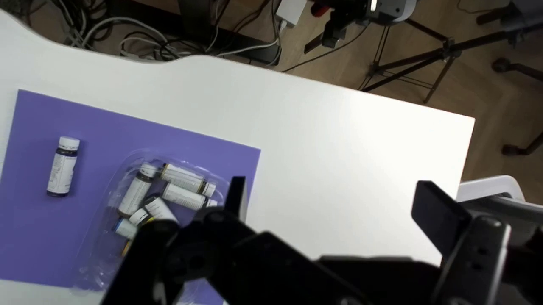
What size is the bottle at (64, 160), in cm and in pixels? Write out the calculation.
Actual size: about 7.9 cm
Endpoints: (56, 196), (70, 137)
Size in pixels = sqrt((70 - 56)^2 + (196 - 137)^2) = 61 px
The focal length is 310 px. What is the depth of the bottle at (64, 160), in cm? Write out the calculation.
Depth = focal length * actual size / size in pixels = 310 * 7.9 / 61 = 40.1 cm
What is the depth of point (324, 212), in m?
0.511
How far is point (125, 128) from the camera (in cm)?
43.0
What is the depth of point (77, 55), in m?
0.409
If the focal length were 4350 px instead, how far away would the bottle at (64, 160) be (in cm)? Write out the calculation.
Depth = focal length * actual size / size in pixels = 4350 * 7.9 / 61 = 563.4 cm
